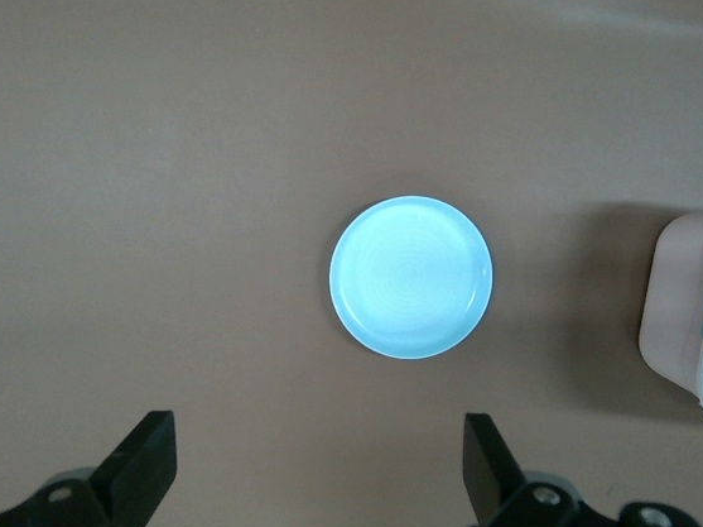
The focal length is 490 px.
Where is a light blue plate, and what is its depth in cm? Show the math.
Position in the image: (412, 262)
Opposite edges: (410, 196), (410, 358)
Apparent span = 358 - 196 = 162 px
Physical span: about 18.6 cm
Distance = focal length * physical span / apparent span = 490 * 18.6 / 162 = 56.3 cm
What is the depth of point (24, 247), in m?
0.554
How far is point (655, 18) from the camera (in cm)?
56.6
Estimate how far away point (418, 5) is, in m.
0.554
